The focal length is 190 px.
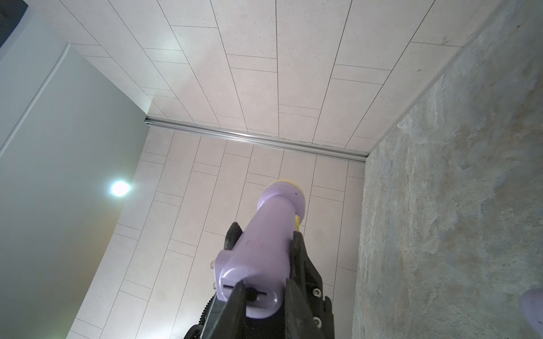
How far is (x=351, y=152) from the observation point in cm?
73.7

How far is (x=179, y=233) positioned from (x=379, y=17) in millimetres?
817

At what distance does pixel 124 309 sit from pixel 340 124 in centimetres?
96.8

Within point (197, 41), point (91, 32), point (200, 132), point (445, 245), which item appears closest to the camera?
point (445, 245)

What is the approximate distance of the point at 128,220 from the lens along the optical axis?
31.02 inches

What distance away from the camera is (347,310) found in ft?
2.00

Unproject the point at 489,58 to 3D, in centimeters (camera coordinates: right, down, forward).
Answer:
(31.8, -16.0, 26.8)

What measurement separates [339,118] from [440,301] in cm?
46.4

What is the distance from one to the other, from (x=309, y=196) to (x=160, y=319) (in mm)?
668

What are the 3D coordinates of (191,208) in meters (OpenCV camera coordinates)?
(-0.289, 0.108, 0.771)

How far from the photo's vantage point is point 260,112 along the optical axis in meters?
0.66

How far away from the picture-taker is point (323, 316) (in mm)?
151

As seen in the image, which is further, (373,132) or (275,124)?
(275,124)

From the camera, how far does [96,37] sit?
1.722ft

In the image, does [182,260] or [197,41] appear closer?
[197,41]

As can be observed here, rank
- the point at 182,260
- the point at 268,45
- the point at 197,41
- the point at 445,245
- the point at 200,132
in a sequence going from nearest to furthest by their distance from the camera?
the point at 445,245
the point at 268,45
the point at 197,41
the point at 182,260
the point at 200,132

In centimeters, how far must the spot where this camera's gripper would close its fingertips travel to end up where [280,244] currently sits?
3.0

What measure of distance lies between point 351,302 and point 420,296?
36.0 cm

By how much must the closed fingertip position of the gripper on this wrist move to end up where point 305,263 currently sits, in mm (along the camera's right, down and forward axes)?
(29, 3, 37)

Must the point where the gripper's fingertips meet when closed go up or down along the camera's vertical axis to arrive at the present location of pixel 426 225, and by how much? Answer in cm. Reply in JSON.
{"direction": "down", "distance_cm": 2.3}

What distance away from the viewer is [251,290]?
9.9 centimetres

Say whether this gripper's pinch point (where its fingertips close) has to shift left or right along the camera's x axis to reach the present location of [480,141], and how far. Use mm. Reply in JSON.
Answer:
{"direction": "right", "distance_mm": 294}

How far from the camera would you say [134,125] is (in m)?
0.83

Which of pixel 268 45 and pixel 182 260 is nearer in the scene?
pixel 268 45

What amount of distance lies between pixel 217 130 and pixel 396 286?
76.1cm

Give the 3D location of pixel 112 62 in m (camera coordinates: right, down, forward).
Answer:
(-0.477, -0.348, 0.603)

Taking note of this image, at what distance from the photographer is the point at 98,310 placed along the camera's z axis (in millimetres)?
699
